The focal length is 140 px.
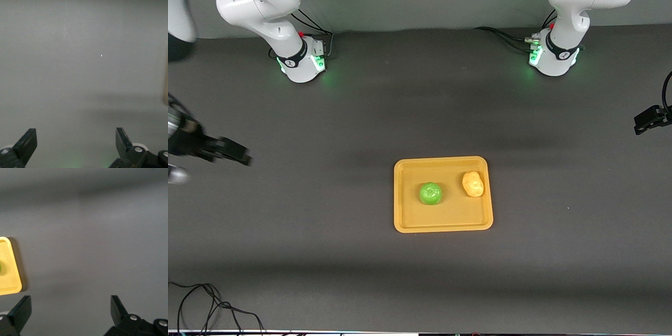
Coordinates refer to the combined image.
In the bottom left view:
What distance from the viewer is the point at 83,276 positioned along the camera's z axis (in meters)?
0.610

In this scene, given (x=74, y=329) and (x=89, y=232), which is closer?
(x=89, y=232)

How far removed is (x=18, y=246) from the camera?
59.8 centimetres

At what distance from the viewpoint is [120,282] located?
1.995ft

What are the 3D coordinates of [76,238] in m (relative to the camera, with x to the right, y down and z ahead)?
(-0.034, -0.056, 0.582)

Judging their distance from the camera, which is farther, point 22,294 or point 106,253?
point 22,294

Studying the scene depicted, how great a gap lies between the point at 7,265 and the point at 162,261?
690mm

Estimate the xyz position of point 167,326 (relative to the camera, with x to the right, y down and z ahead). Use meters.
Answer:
(0.057, 0.051, 0.094)

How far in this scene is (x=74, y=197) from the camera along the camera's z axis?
0.554m

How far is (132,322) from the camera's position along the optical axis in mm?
100

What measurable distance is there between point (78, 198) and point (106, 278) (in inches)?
14.18

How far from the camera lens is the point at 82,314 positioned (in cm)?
64.3

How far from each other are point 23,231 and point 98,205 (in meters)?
0.341

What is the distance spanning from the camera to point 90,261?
596 mm

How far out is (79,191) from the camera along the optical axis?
21.61 inches

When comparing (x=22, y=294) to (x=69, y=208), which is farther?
(x=22, y=294)

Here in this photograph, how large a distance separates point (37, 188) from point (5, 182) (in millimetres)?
141
